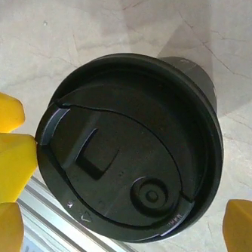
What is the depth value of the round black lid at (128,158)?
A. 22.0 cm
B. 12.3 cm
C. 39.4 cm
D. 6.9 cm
B
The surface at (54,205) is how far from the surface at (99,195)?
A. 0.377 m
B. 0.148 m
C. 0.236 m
C
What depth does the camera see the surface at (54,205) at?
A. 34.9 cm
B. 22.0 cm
A
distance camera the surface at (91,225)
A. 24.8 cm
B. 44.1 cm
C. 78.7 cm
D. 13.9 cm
D
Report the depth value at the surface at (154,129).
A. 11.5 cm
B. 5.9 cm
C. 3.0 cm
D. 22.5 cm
A
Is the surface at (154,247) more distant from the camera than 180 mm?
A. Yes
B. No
A
